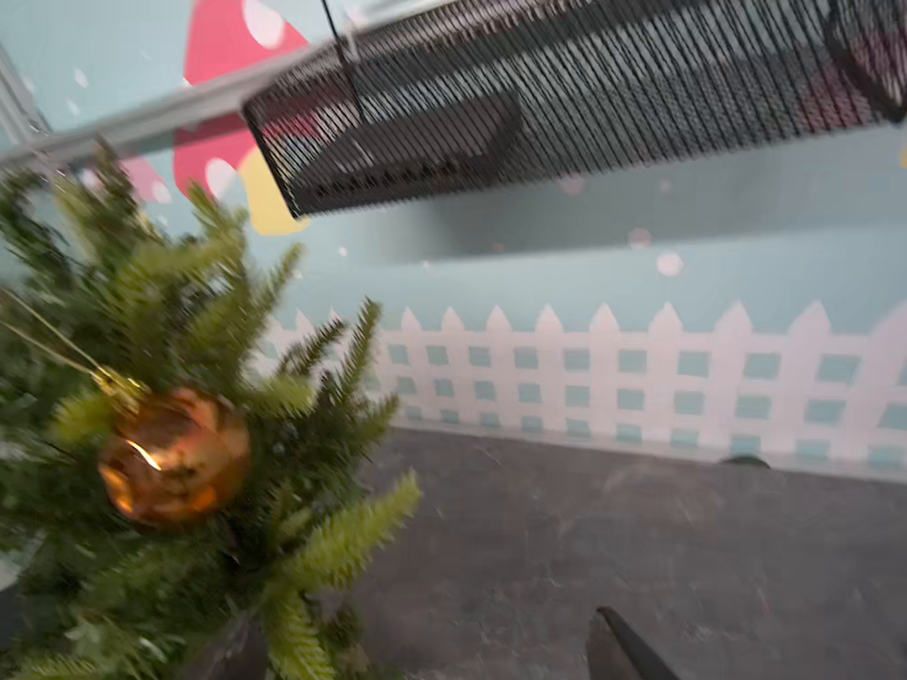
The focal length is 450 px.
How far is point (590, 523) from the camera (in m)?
0.467
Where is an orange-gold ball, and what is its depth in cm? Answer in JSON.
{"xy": [178, 449], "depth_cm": 15.3}
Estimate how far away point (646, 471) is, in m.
0.502
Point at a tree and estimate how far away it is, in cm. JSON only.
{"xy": [152, 305], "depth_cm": 17.2}
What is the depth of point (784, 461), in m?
0.502
